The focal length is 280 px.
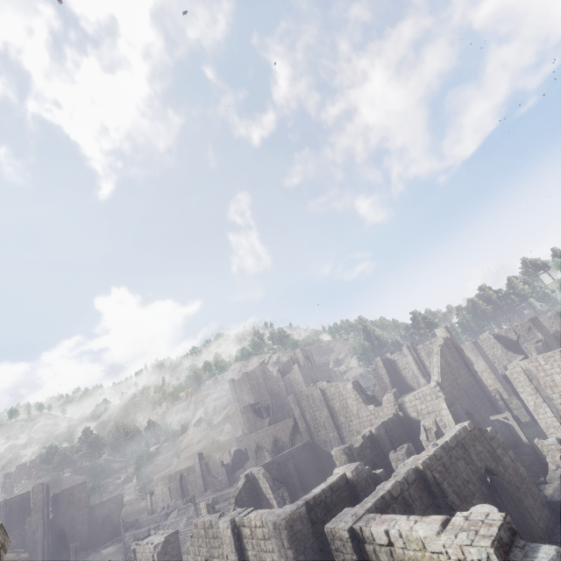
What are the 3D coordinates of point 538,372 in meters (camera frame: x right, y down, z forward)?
(20.99, 7.45, 22.81)

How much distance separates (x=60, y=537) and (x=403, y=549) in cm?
7556

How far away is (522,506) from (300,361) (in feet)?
189

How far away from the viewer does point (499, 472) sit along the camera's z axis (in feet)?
48.9

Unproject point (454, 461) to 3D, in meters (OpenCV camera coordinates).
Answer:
(8.48, 8.82, 13.66)

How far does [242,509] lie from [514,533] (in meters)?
13.9

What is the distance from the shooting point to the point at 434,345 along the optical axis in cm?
3192

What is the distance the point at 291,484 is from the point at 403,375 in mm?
19482

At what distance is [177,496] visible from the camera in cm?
5003

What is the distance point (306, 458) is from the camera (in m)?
35.5

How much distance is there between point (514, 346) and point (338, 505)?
1541 inches

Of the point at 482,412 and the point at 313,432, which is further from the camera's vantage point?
the point at 313,432

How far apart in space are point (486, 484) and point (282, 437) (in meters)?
31.6

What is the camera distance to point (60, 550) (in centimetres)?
4956

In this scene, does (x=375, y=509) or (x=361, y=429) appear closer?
(x=375, y=509)

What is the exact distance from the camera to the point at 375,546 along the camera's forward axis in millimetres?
8625

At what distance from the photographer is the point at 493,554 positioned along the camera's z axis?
593 cm

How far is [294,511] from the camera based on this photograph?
12203 millimetres

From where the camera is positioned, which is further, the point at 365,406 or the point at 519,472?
the point at 365,406

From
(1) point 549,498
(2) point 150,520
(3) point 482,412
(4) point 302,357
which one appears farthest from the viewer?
(4) point 302,357

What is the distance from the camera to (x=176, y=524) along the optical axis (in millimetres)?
41688

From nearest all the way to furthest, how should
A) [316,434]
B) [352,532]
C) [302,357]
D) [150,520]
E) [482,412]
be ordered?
1. [352,532]
2. [482,412]
3. [316,434]
4. [150,520]
5. [302,357]

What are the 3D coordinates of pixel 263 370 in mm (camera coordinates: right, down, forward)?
(-4212, 22142, 69125)
